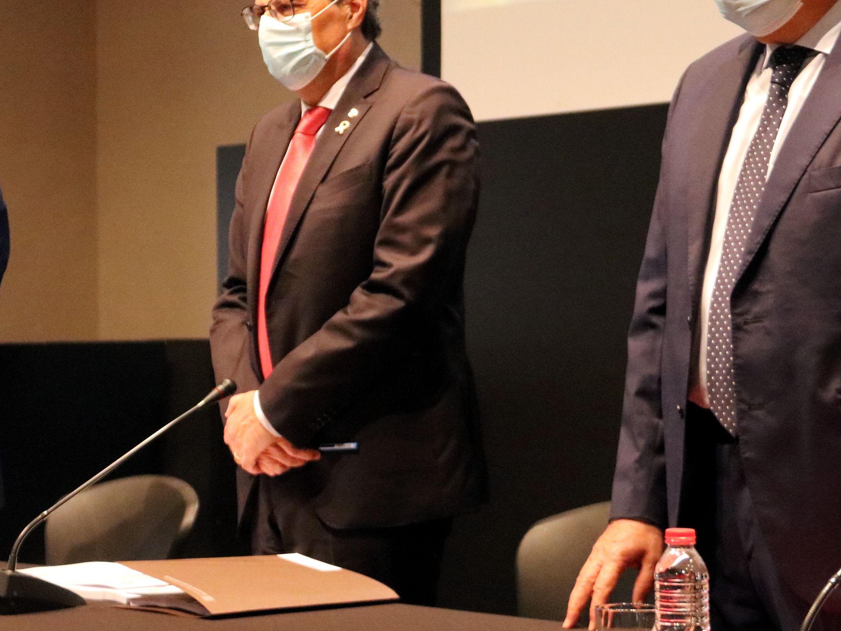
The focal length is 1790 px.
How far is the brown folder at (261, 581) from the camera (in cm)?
210.0
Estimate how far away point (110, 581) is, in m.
2.15
